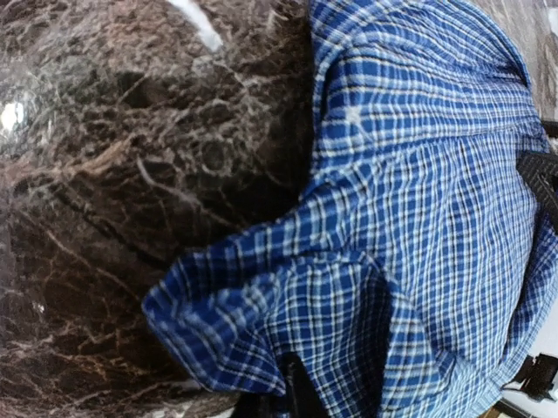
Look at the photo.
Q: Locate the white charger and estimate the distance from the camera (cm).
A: There isn't a white charger in this view.
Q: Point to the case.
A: I can't tell, because I don't see any case.
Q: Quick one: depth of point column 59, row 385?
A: About 6.3 cm
